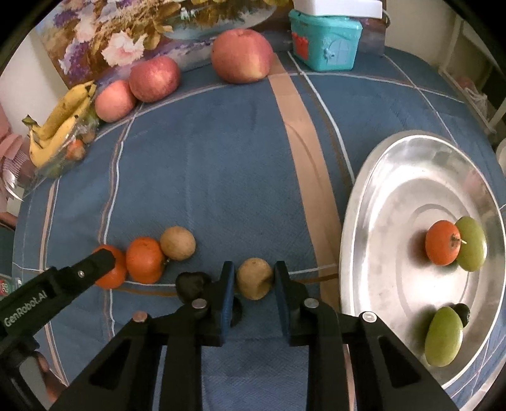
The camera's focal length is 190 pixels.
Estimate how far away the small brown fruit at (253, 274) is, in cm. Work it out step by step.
Actual size ≈ 2.7 cm
Opposite edges: (252, 300), (255, 257)
Apparent size = √((255 - 252)² + (300 - 257)²) = 43 px
Distance = focal length · actual size / apparent size = 190 · 2.7 / 43 = 11.9 cm
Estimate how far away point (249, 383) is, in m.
0.102
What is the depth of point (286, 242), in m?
0.130
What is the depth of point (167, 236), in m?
0.125
